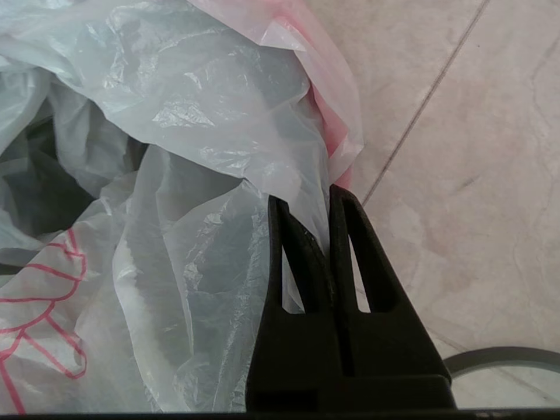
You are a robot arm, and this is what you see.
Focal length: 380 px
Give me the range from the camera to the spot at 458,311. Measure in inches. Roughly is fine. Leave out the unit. 14
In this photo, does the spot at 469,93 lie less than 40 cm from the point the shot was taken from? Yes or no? Yes
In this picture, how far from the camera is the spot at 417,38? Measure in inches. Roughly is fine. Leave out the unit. 12
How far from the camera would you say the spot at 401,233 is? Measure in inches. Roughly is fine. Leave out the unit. 14
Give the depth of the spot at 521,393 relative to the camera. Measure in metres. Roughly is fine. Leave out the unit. 0.38
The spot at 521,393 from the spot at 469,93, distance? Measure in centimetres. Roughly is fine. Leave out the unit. 31
